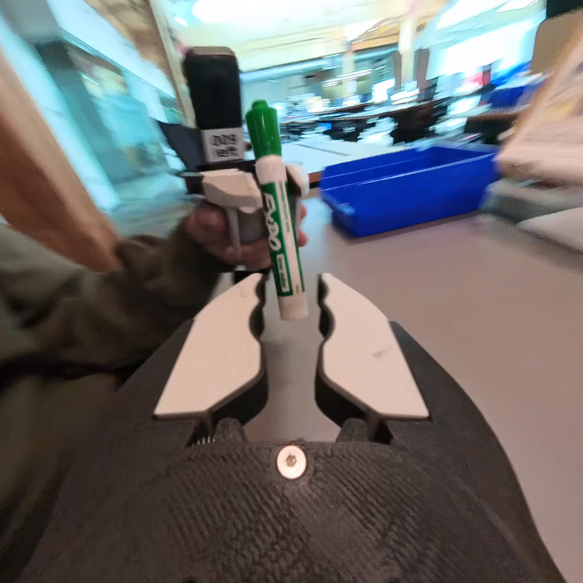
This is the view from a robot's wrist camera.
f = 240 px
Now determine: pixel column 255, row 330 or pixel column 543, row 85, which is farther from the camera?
Pixel column 543, row 85
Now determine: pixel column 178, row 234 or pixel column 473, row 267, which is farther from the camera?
Pixel column 473, row 267
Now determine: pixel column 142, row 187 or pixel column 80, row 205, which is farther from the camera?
Pixel column 142, row 187
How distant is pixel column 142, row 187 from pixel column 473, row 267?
Approx. 606.4 centimeters
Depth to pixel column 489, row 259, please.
Approx. 35.9 centimeters
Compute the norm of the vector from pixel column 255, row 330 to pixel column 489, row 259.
Approx. 40.5 centimeters
